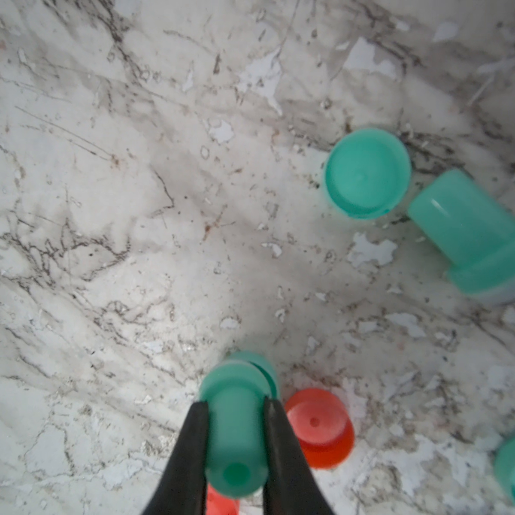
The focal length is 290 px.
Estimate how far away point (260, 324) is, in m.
0.114
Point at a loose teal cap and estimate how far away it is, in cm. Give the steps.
Pixel: (367, 172)
Opposite edges: (337, 143), (398, 203)
Span in pixels = sqrt((398 - 337)^2 + (203 - 143)^2) = 86 px
Real span ≈ 2.7 cm
Depth = focal length * real span / span in pixels = 290 * 2.7 / 86 = 9.1 cm
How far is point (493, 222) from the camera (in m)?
0.080
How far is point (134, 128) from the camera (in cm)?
11.2
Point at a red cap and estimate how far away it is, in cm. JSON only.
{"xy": [318, 428], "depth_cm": 11.4}
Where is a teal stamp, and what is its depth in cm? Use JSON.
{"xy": [232, 428], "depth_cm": 7.9}
